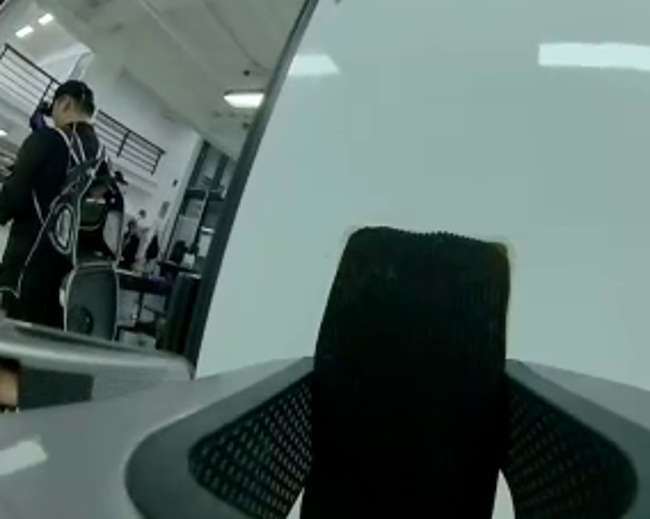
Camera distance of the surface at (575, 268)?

19.4 cm.

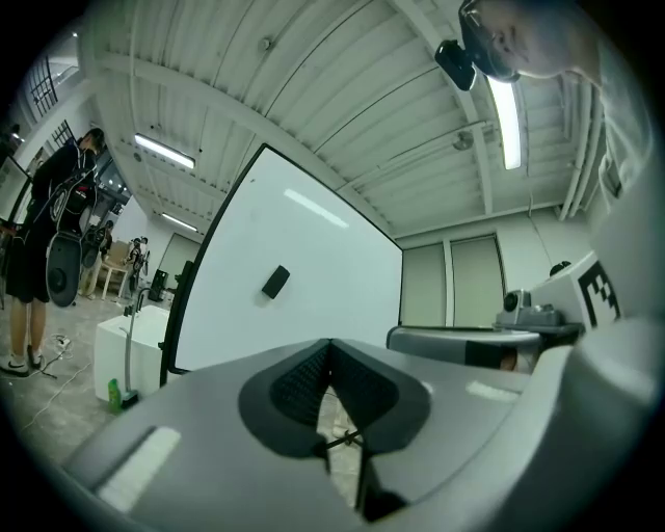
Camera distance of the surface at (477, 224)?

166.0 cm.

